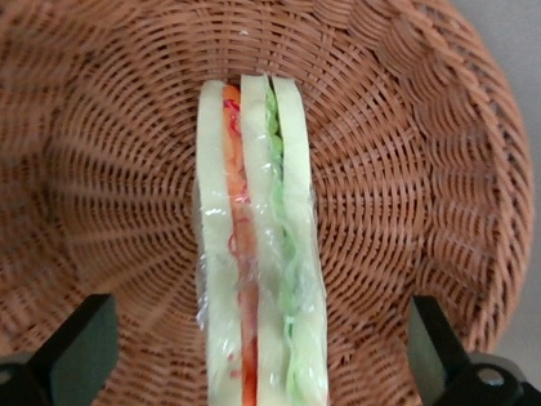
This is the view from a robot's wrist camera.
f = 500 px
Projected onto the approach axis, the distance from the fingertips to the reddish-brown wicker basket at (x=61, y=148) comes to 12.5 cm.
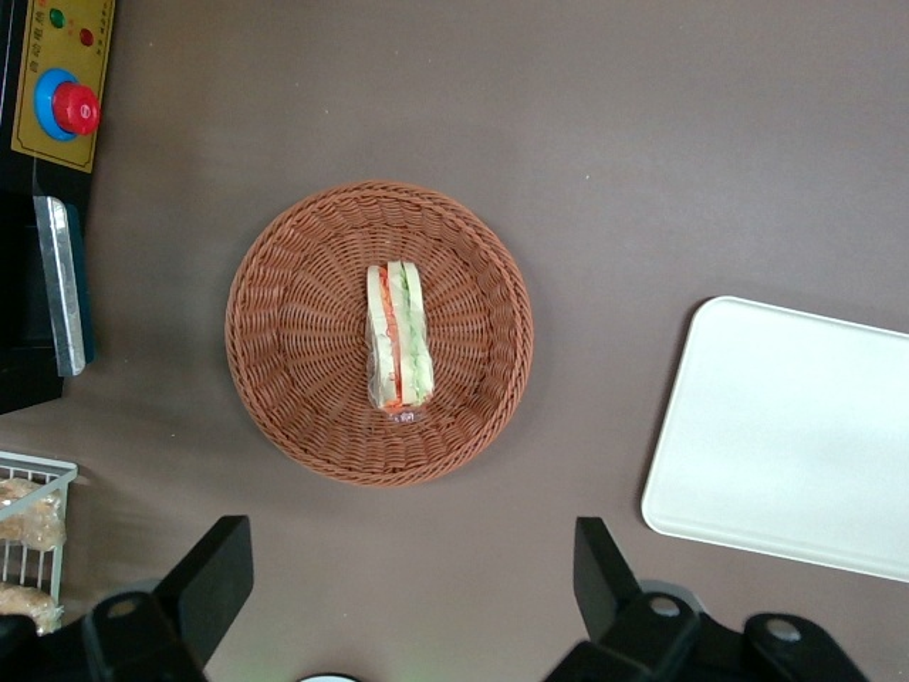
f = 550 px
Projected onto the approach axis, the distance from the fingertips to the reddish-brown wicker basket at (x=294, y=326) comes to 40.9 cm.
